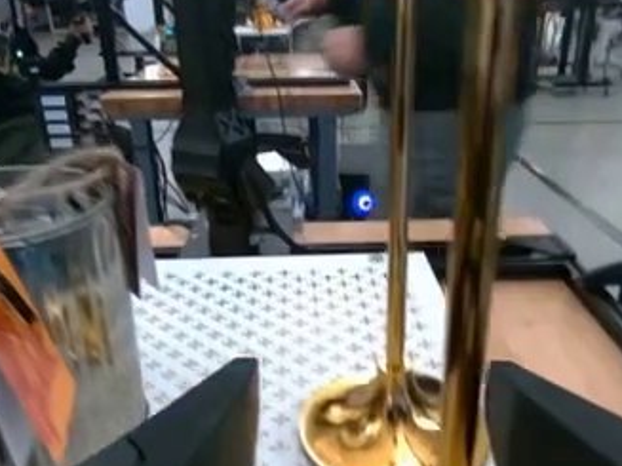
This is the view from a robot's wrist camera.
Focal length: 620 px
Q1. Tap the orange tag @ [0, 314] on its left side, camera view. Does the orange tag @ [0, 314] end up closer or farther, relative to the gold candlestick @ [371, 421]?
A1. Closer.

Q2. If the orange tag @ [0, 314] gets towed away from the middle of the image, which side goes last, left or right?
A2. Right.

